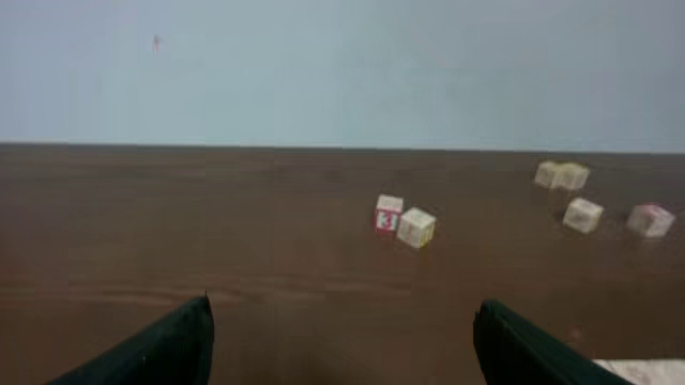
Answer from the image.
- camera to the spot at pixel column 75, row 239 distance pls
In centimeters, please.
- In this image, the depth of the spot at pixel column 75, row 239 is roughly 37.1 cm.
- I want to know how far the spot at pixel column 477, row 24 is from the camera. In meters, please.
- The distance from the camera to the spot at pixel column 477, row 24 is 0.539 m.
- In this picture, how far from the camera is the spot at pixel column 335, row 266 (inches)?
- The spot at pixel column 335, row 266 sits 14.1 in from the camera.
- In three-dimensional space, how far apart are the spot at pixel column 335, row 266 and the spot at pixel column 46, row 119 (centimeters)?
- Between the spot at pixel column 335, row 266 and the spot at pixel column 46, row 119, the distance is 53.3 cm.
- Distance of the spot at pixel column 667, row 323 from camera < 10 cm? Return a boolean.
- False
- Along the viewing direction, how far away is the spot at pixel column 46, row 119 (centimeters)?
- In camera coordinates, the spot at pixel column 46, row 119 has a depth of 54.3 cm.
